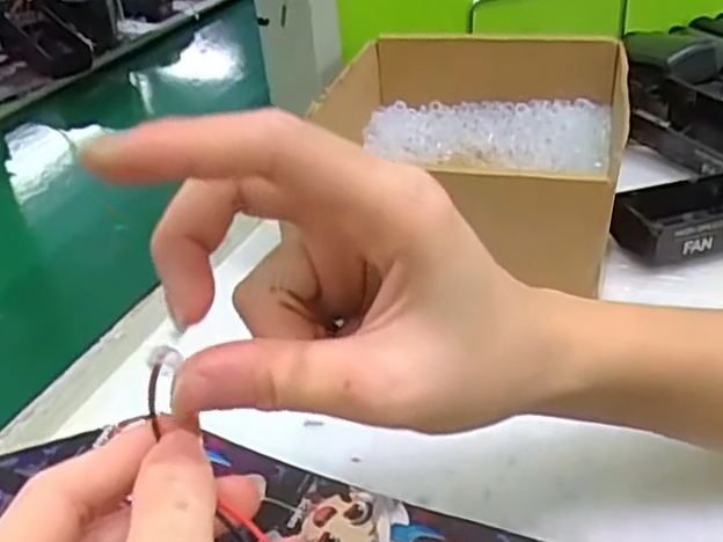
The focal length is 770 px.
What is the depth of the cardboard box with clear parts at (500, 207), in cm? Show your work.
Edges: (307, 117), (630, 117)
Physical size ≈ 19.9 cm
Apparent size = 630 - 307 = 323 px
Depth = focal length * physical size / apparent size = 770 * 19.9 / 323 = 47.4 cm
